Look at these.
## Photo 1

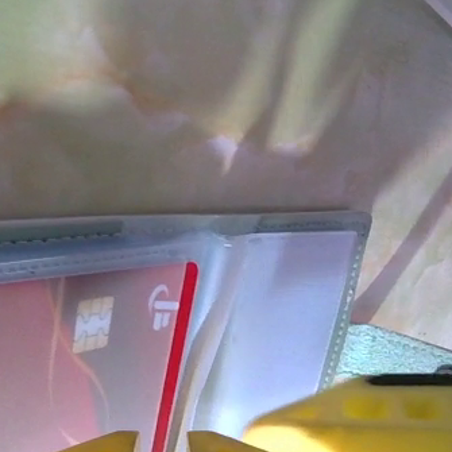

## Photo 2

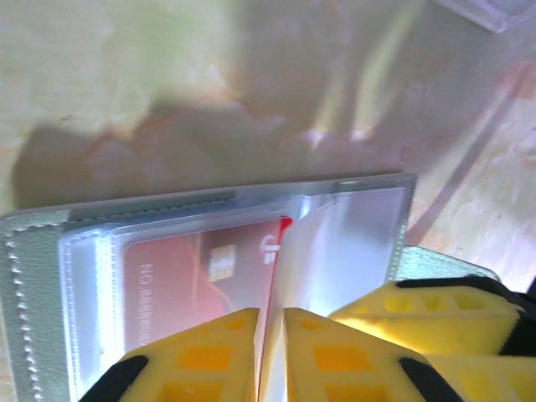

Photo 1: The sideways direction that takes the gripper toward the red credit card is left.
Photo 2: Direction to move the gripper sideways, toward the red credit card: left.
